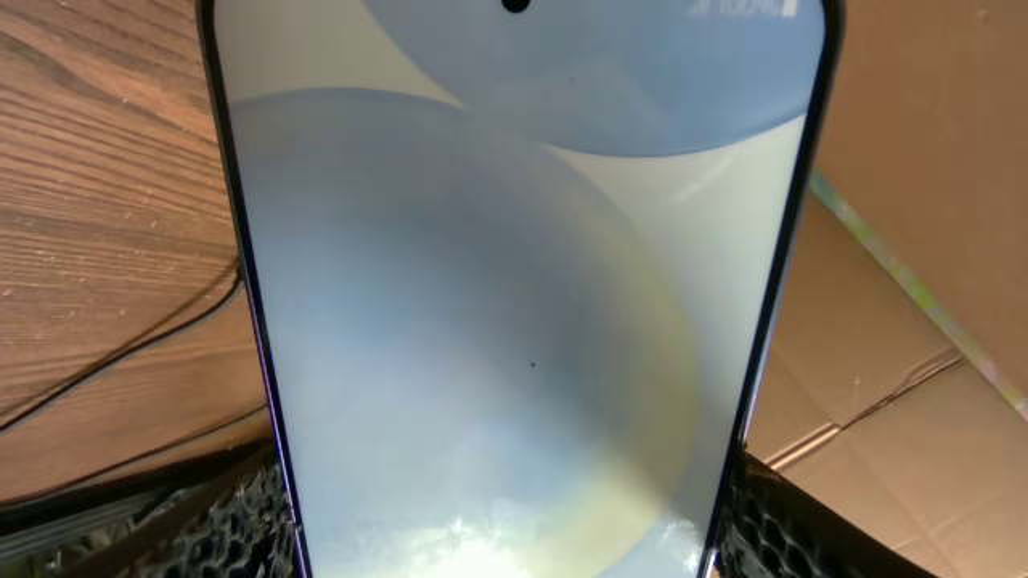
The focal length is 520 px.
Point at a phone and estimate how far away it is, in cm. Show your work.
Position in the image: (519, 162)
Edges: (249, 289), (776, 289)
Size in pixels = 776 - 249 = 527 px
Real size ≈ 7.6 cm
Depth = focal length × real size / size in pixels = 520 × 7.6 / 527 = 7.5 cm
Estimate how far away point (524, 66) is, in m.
0.064
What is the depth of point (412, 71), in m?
0.064
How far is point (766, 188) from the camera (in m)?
0.069
